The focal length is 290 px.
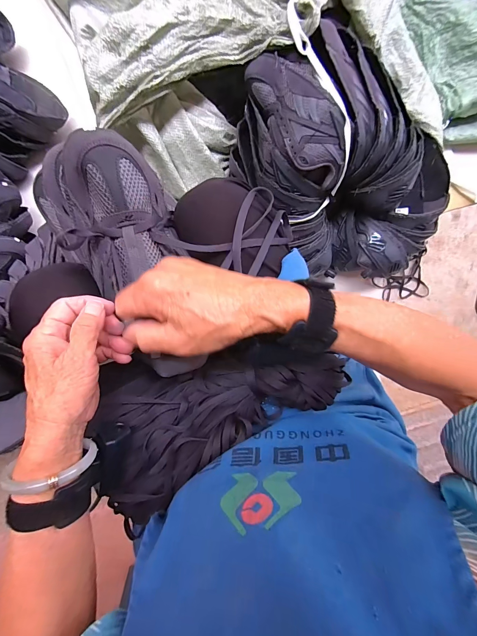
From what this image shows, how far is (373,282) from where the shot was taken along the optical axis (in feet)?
2.60

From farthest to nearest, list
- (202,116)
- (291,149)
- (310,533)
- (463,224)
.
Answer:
(463,224)
(202,116)
(291,149)
(310,533)

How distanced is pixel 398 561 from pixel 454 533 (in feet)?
0.16

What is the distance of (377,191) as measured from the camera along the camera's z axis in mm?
580

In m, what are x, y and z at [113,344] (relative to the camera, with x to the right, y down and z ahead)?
(-0.119, 0.026, 0.271)

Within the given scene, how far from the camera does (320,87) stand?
46.4 centimetres

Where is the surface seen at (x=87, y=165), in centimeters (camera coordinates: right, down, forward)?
(-13.2, -13.4, 25.0)

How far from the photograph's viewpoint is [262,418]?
330 millimetres

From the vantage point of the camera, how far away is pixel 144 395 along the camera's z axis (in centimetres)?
32.3

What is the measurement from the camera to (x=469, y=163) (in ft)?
2.62

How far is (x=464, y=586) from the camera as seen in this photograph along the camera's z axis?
0.15m

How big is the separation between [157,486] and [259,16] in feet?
2.24

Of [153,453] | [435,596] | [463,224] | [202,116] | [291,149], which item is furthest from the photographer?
[463,224]

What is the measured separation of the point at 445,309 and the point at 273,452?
821mm

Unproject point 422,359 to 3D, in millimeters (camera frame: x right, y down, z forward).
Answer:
(135, 31, 210)

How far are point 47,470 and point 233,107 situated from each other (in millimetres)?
697

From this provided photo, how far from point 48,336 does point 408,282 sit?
0.86 meters

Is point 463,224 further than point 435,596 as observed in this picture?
Yes

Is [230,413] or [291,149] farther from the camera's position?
[291,149]

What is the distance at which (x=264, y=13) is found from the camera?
44.5 centimetres

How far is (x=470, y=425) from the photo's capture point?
210mm

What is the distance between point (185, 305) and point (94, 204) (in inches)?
6.32

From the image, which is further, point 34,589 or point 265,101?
point 265,101
